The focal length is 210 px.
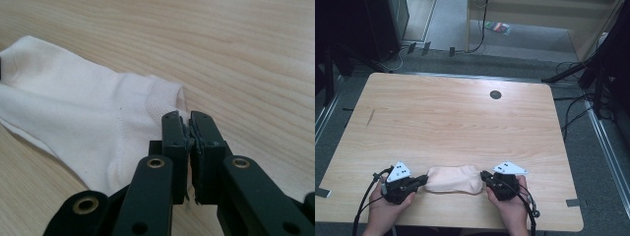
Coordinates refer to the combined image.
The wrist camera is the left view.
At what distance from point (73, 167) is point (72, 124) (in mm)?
27

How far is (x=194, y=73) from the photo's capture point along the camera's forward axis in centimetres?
17.3

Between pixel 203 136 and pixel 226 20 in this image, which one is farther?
pixel 226 20

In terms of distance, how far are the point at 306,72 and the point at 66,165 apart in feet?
0.608

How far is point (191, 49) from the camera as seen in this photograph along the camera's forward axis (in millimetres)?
188

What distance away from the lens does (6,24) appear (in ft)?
0.926

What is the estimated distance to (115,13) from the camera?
0.245m

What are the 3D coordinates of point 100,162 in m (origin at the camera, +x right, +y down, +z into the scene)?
(-0.032, 0.026, 0.124)

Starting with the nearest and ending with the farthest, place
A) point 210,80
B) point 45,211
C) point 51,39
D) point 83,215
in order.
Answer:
point 83,215, point 45,211, point 210,80, point 51,39

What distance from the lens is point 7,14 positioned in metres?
0.299

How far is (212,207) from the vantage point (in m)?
0.119

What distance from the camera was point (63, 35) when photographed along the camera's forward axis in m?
0.243

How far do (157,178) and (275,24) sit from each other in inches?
7.37

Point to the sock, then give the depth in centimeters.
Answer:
[83, 118], 13.6 centimeters

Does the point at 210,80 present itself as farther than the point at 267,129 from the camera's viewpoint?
Yes

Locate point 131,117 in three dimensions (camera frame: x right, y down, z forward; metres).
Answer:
(-0.015, 0.000, 0.123)

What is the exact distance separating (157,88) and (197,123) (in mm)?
57

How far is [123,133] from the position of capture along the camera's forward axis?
12.1 cm
